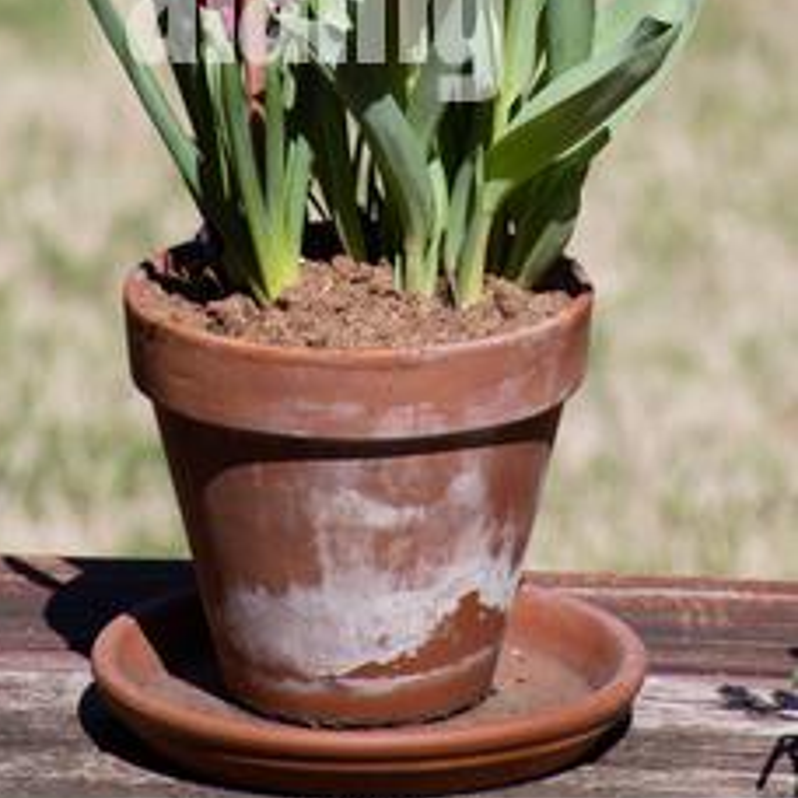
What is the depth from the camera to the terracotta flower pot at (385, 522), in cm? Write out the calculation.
Edge pixels: (125, 333), (590, 333)
Actual span across the line of sight ≈ 19.1 cm
Apparent span = 590 - 125 = 465 px
Focal length ≈ 7760 px
Distance from the camera = focal length * actual span / apparent span = 7760 * 19.1 / 465 = 318.7 cm
